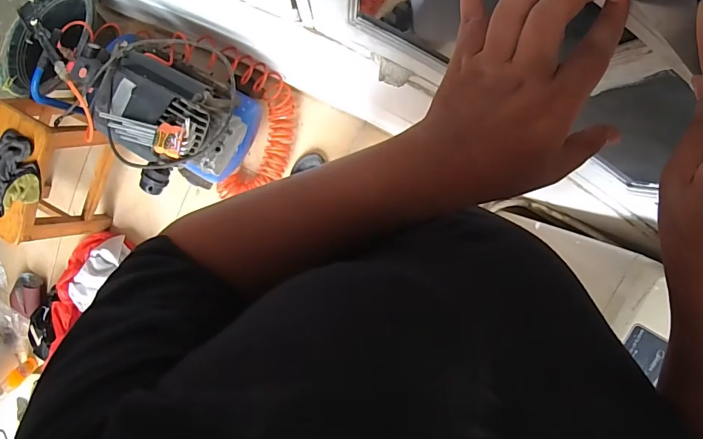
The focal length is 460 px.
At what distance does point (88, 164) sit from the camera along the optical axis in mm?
1262

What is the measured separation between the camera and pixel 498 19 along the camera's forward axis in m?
0.227

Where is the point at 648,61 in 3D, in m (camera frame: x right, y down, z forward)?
(0.187, -0.113, 0.243)

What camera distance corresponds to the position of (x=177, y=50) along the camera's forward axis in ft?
3.270

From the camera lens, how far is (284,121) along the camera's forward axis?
1261 mm

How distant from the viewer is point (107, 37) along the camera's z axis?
1.236 m

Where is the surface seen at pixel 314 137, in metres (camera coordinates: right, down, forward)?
(-0.110, -0.232, 1.281)

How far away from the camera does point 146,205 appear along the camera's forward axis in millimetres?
1287

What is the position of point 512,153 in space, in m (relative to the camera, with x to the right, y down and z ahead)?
(0.091, -0.039, 0.249)

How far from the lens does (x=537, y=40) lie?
0.213m

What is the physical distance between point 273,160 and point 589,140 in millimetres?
1103

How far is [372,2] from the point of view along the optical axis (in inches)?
45.97

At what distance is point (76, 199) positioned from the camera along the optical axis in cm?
125.4
